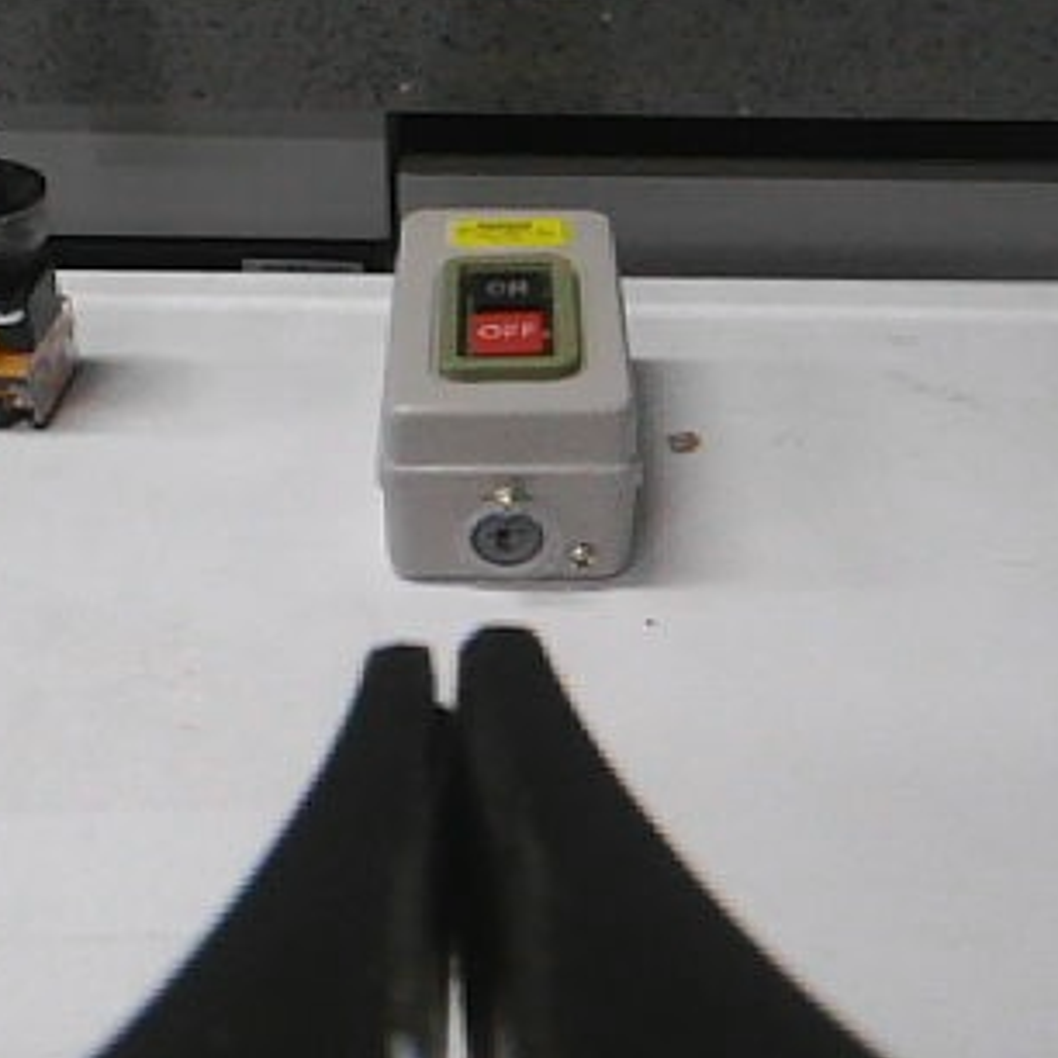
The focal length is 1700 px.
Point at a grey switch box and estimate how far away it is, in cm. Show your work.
Position in the image: (506, 409)
Edges: (385, 394), (630, 394)
Size in the image = 630 - 385 = 245 px
True size ≈ 5.4 cm
Distance = focal length · true size / size in the image = 1700 · 5.4 / 245 = 37.5 cm
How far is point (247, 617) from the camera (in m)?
0.39
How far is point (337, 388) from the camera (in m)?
0.47
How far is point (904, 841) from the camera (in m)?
0.33
